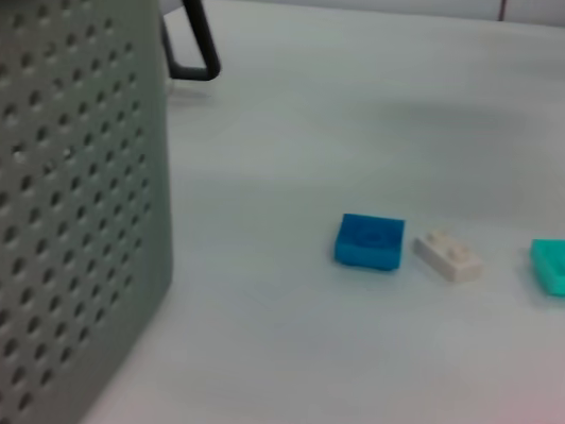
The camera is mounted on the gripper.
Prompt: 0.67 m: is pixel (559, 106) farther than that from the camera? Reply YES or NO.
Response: NO

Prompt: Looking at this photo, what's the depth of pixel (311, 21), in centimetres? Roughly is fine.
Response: Estimated at 72 cm.

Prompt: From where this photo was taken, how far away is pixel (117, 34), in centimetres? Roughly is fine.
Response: Looks like 20 cm.

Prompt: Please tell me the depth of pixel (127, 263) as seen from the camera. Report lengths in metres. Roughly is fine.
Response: About 0.23 m.

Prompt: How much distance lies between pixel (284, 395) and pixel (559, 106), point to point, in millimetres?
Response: Roughly 364 mm in a straight line.

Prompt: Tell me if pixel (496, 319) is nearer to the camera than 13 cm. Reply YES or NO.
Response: NO

